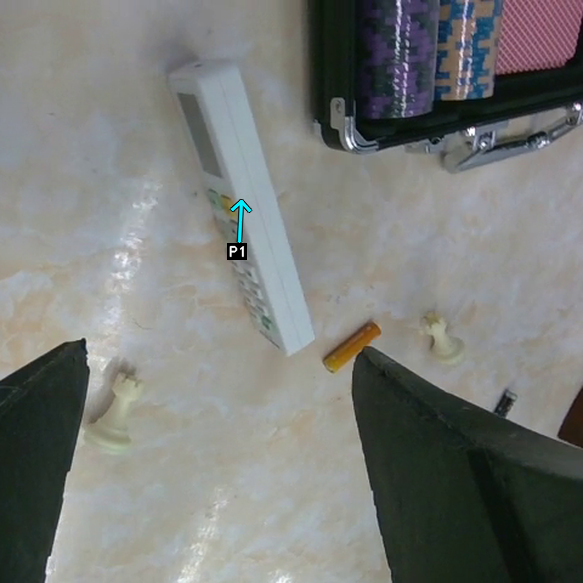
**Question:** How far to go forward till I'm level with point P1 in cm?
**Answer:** 9.7 cm

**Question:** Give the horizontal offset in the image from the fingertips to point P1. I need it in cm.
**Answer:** Right by 1.1 cm

